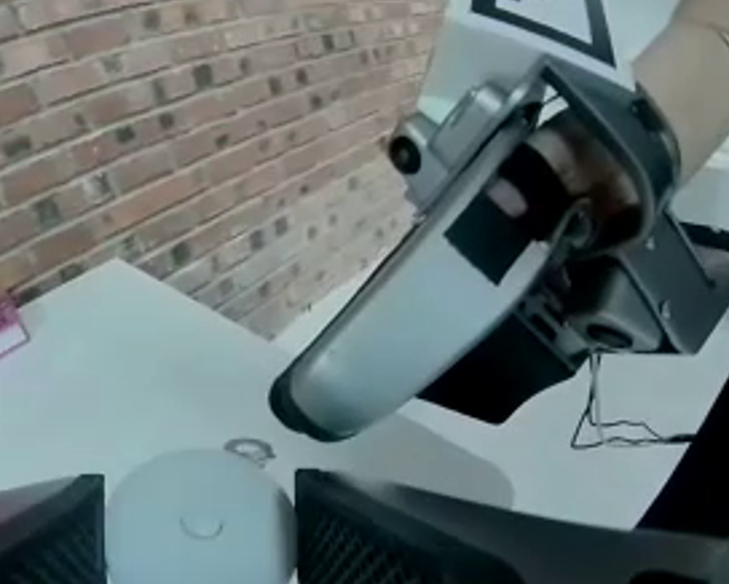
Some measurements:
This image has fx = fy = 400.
Q: What is the depth value of the point at (111, 368)? Roughly is fine.
A: 0.32 meters
Q: Quick one: depth of the round tape measure seen at (196, 545)? Roughly is fine.
A: 0.08 meters
Q: Along the viewing direction, how far away is the point at (379, 132)? Roughly is fine.
A: 1.14 meters
Q: Which object lies further away from the lens, the point at (234, 435) or the point at (36, 328)?
A: The point at (36, 328)
Q: Give me the range from the camera to the point at (89, 132). Roughly is fine.
A: 0.50 meters
Q: Between the point at (376, 234) and the point at (218, 89), which is nearer the lens?
A: The point at (218, 89)
Q: Distance, the round tape measure seen at (196, 545) to the point at (379, 132)? Roughly is fine.
A: 1.17 meters
